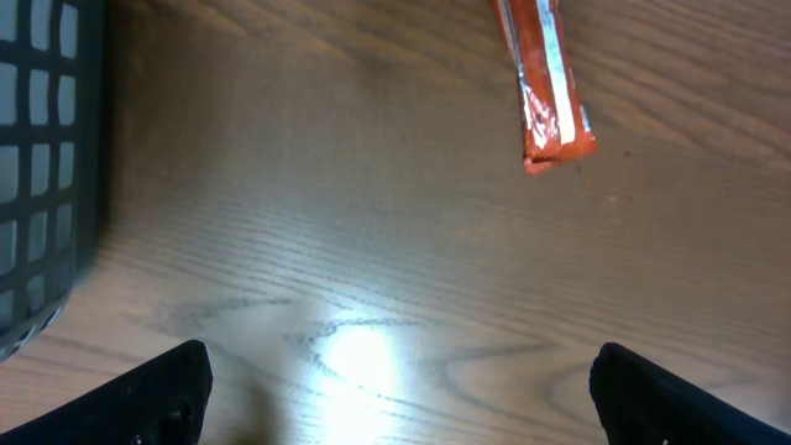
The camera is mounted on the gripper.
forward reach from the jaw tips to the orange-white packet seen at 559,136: 20.5 cm
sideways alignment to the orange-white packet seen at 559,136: right by 11.2 cm
